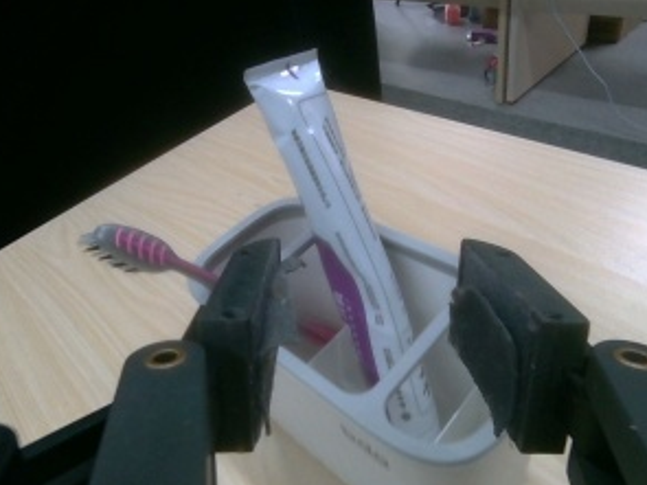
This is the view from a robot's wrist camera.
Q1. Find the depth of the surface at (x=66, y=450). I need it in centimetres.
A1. 6.2 cm

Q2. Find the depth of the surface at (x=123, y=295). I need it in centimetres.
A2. 39.0 cm

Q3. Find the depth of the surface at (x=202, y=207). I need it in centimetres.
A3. 46.3 cm

